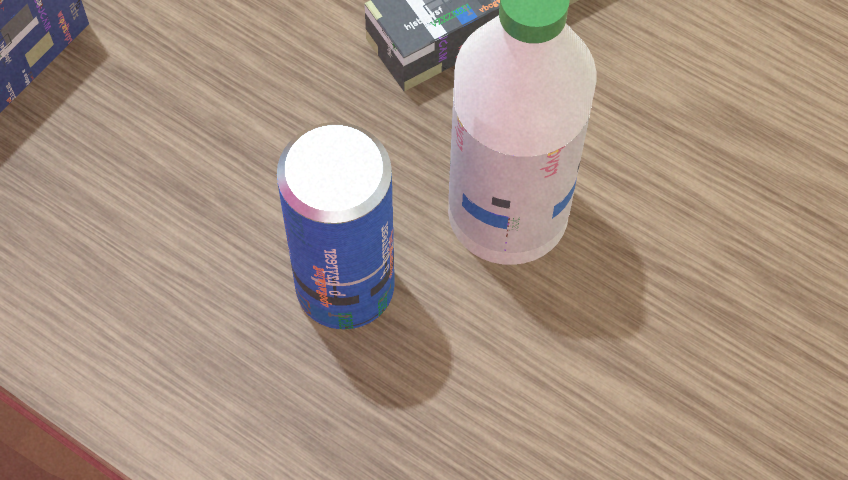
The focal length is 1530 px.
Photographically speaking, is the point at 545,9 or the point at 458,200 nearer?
the point at 545,9

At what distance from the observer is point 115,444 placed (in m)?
0.782

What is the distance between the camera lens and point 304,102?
87.2 cm

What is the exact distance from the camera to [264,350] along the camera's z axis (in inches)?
31.70

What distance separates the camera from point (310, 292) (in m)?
0.775

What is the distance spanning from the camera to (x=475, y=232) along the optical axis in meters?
0.807

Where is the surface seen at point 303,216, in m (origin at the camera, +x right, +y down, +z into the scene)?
(-0.055, -0.011, 0.695)

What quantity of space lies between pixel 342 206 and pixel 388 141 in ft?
0.573

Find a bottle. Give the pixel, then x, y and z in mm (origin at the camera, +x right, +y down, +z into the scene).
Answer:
(518, 131), at (43, -50, 701)

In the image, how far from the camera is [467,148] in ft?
2.425

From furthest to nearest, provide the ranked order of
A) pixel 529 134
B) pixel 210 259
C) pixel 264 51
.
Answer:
pixel 264 51 > pixel 210 259 > pixel 529 134

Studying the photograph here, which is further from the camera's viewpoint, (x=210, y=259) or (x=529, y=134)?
(x=210, y=259)

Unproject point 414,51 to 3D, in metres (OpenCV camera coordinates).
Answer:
(-0.005, -0.104, 0.844)

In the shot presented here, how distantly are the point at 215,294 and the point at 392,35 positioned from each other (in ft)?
0.569

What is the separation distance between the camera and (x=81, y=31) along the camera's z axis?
89.1 cm

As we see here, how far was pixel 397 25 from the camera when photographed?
33.48 inches

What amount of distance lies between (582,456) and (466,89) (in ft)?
0.672

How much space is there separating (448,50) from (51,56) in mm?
229
